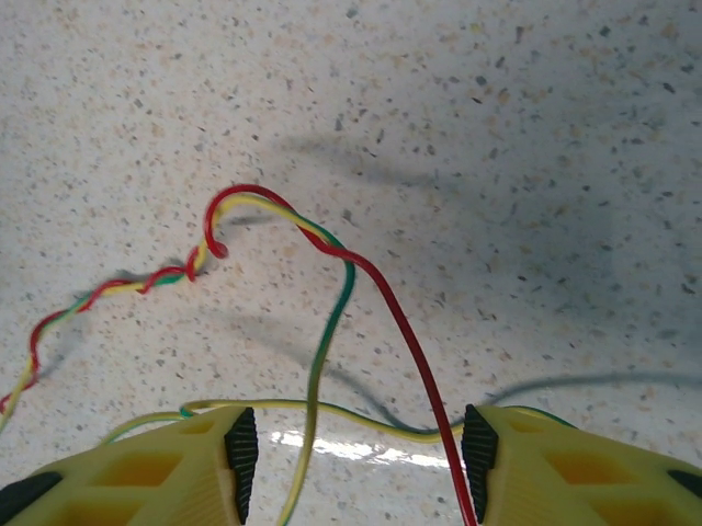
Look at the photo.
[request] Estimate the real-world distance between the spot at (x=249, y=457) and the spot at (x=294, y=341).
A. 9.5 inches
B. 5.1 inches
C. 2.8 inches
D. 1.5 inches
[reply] C
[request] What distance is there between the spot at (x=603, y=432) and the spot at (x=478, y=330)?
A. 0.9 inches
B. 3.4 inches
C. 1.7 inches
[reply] C
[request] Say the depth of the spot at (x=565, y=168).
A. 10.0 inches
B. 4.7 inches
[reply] B
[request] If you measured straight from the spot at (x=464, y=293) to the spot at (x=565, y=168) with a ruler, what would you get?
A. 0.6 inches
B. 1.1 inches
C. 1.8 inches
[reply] C
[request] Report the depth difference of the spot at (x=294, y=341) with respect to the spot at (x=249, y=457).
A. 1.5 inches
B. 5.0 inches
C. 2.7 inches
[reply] C
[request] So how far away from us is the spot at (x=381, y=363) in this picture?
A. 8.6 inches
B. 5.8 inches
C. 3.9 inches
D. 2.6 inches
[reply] B
